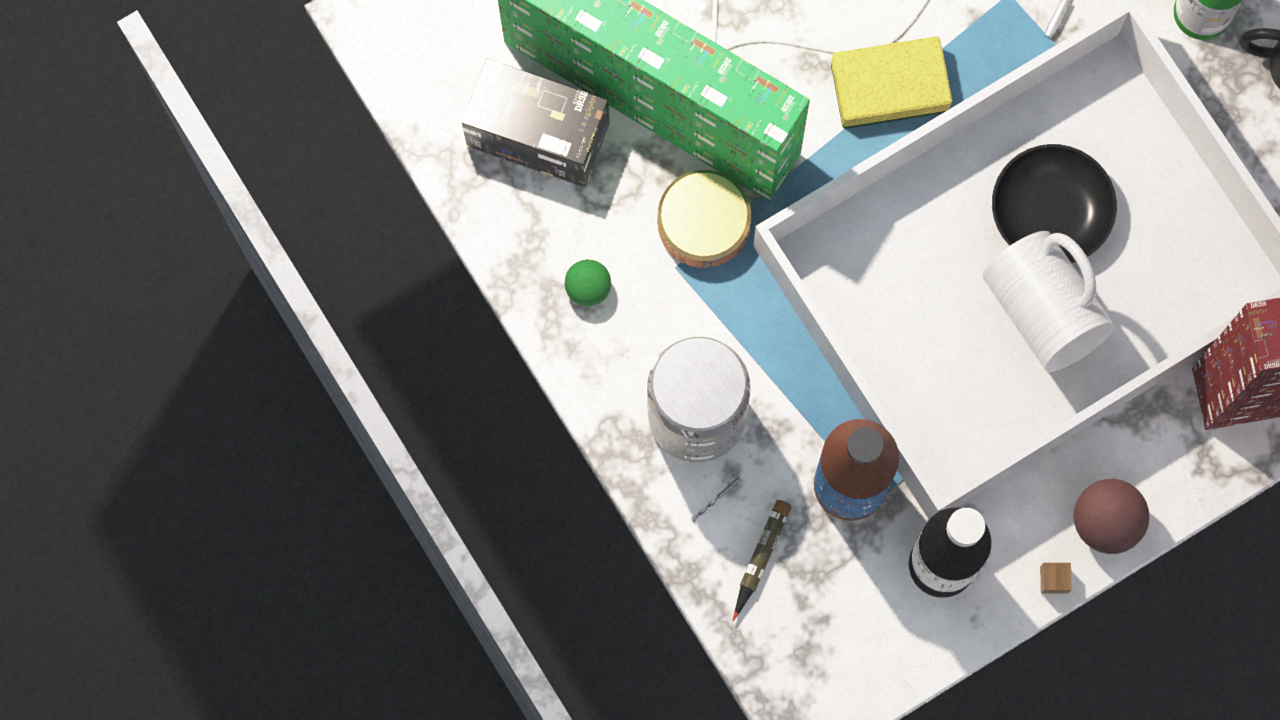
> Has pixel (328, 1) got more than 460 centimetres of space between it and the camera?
No
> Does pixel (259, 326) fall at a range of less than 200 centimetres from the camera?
No
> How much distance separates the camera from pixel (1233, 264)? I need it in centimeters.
Estimated at 289 centimetres.
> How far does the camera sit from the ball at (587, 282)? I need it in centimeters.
Roughly 285 centimetres.
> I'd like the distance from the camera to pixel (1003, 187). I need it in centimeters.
About 289 centimetres from the camera.
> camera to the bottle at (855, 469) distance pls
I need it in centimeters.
About 268 centimetres.
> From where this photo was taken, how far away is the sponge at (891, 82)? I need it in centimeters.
Approximately 290 centimetres.
